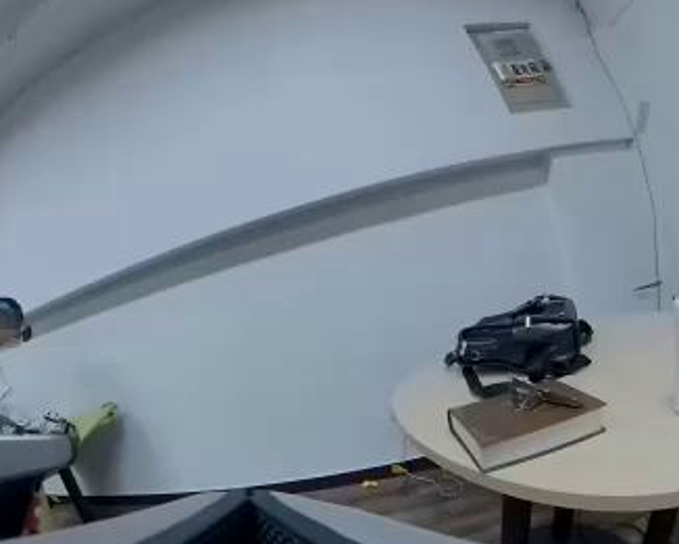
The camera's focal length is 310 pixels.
Q1. Camera-to-surface at 242,334 range in feet? Leave out the unit.
A1. 5.0

Q2. Tell me the distance from the viewpoint to the surface at 371,121. (in feet) Leave out the unit.
A2. 4.9

Q3. In this image, is the surface at 151,305 over 2 feet away from the camera? Return a boolean.
A3. True

Q4. From the surface at 523,217, how far is the surface at 151,305 in feet? Leave out the unit.
A4. 6.7

Q5. If you stretched a string from the surface at 196,80 straight to the surface at 242,334, how long would it be in feet? Leave out the unit.
A5. 4.6

Q6. i need the depth for the surface at 196,80
(in feet) Leave out the unit.
A6. 4.9

